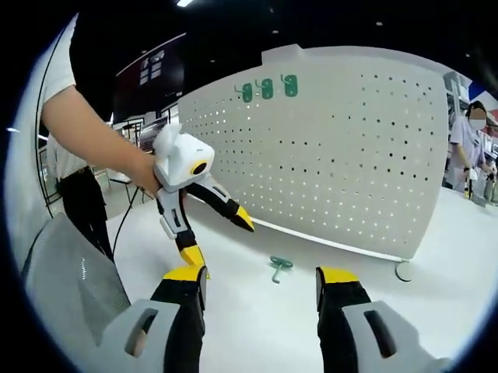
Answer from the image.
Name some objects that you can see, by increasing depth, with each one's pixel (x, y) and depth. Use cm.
white pegboard: [350, 151], 23.9 cm
green hook: [290, 81], 25.2 cm
green hook: [279, 263], 27.8 cm
green hook: [266, 86], 28.2 cm
green hook: [247, 91], 31.1 cm

